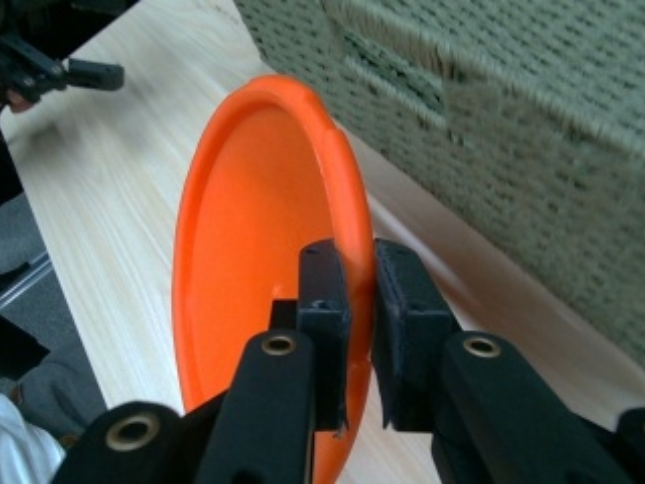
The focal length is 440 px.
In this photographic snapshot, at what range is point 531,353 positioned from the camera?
0.225 metres

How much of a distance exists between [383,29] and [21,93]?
29.0cm

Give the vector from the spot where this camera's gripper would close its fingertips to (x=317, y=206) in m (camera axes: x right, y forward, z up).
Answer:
(-0.007, 0.055, 0.022)

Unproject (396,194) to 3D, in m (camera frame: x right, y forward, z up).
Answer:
(0.048, 0.289, 0.031)

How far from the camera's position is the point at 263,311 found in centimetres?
19.9

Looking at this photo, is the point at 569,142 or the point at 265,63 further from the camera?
the point at 265,63

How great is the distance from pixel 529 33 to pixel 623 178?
0.218 meters

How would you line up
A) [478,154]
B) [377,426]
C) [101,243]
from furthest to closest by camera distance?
[101,243], [377,426], [478,154]

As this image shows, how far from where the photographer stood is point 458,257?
0.848 feet

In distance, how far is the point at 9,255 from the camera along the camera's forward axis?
1.393m

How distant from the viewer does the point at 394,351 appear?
0.078m

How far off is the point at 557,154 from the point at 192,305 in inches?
7.39

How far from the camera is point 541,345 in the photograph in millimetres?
225

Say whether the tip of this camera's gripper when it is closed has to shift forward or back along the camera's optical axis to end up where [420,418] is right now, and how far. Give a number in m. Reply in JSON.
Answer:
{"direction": "back", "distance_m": 0.033}

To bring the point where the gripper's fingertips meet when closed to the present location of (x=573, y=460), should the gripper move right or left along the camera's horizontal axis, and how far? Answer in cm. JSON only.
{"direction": "right", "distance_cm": 2.2}

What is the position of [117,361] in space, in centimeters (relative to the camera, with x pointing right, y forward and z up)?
(-14.1, 29.5, -8.3)

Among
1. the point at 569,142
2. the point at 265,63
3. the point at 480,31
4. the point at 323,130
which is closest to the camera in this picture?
the point at 323,130

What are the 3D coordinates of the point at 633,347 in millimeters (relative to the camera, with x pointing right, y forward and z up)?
(142, 202, -48)

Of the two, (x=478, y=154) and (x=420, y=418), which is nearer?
(x=420, y=418)

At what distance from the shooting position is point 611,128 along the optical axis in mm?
137

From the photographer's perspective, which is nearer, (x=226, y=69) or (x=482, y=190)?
(x=482, y=190)

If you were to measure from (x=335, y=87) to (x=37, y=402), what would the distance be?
1.281ft

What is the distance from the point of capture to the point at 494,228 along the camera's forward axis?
0.783 feet

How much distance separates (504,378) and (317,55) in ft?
0.851

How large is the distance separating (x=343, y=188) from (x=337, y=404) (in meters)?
0.047

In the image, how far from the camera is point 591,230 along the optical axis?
0.564 feet

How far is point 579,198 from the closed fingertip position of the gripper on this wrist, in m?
0.107
